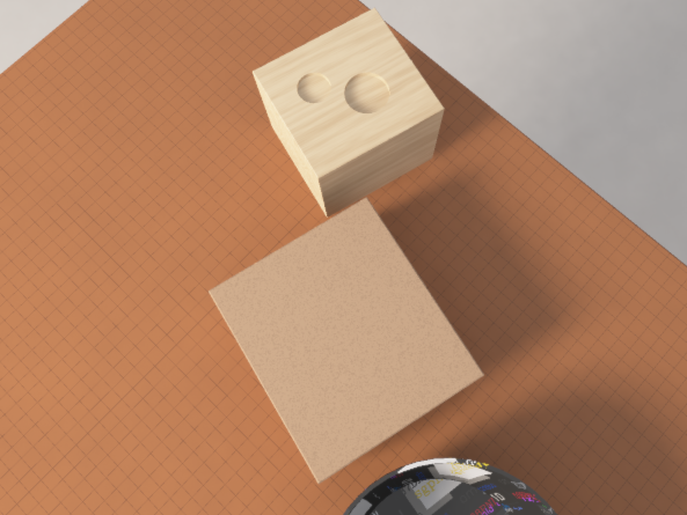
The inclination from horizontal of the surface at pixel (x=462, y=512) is 0°.
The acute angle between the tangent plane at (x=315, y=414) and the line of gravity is 90°.
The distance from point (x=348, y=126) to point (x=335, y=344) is 13 cm.
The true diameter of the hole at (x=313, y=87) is 2 cm.
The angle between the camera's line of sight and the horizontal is 76°.
